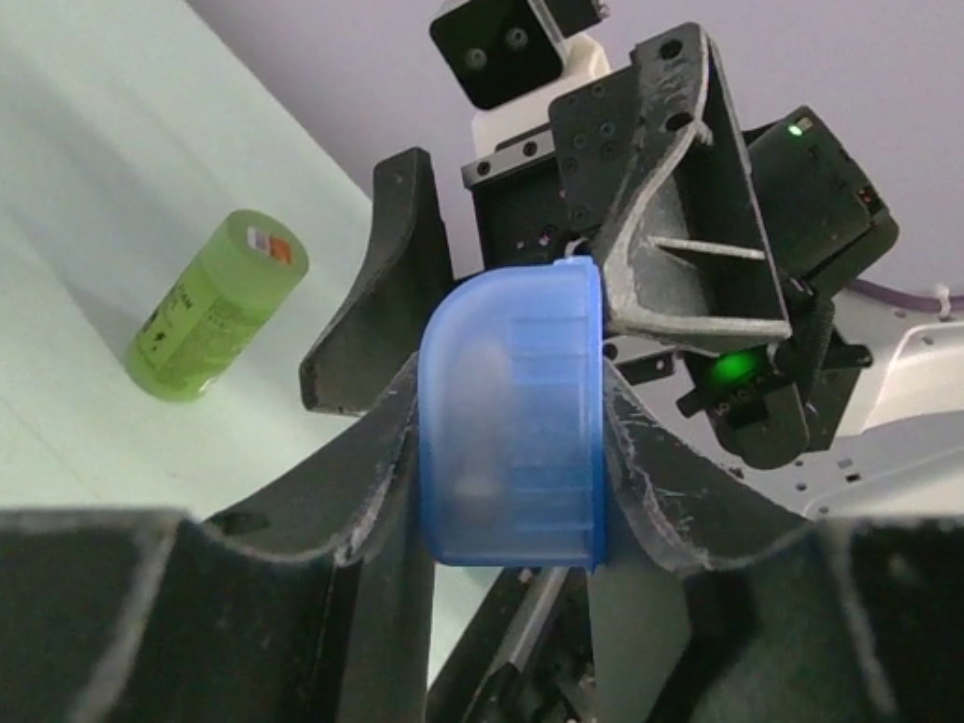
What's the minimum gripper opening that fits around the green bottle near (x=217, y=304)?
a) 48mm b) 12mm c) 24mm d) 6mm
a) 48mm
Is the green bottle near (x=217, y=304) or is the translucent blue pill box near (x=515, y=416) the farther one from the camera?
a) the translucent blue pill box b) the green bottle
b) the green bottle
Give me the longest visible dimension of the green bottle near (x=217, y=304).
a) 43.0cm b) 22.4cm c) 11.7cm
c) 11.7cm
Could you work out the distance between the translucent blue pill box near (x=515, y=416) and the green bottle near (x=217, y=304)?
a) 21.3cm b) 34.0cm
b) 34.0cm
